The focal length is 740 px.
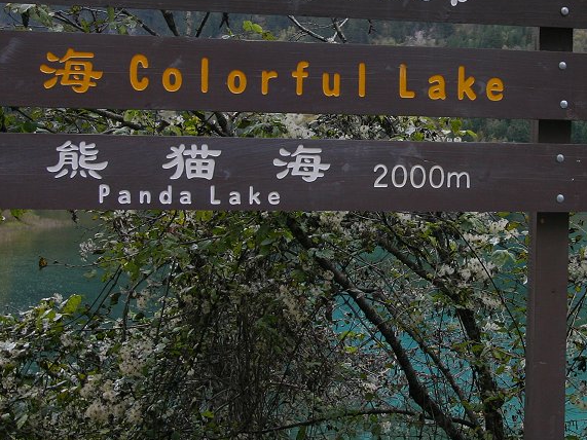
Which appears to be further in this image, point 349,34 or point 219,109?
point 349,34

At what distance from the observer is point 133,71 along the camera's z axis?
2060 millimetres

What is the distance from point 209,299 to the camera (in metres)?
3.32

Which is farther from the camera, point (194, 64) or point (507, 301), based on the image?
point (507, 301)

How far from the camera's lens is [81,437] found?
357cm

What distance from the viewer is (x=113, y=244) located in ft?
12.0

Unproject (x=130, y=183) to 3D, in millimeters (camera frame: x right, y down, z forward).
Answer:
(-427, -100, 2063)

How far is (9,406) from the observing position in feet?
11.4

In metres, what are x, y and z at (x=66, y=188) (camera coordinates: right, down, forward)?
(-0.59, -0.09, 2.07)

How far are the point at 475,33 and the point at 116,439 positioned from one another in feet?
22.7

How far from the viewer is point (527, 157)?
2.03m

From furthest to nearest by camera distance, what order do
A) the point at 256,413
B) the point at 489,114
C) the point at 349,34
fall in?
the point at 349,34 → the point at 256,413 → the point at 489,114

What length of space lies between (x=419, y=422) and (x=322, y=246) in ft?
3.44

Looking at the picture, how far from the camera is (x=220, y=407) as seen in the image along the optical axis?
10.7 ft

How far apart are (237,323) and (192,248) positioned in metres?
0.39

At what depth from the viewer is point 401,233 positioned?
11.3 ft

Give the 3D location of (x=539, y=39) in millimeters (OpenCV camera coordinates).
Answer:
(727, -536, 2093)

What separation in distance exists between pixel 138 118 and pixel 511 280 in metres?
1.85

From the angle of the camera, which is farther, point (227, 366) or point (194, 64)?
point (227, 366)

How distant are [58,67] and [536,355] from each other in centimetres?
155

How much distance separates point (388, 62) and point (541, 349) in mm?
946

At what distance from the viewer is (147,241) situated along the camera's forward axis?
340 cm

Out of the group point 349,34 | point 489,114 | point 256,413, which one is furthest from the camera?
point 349,34
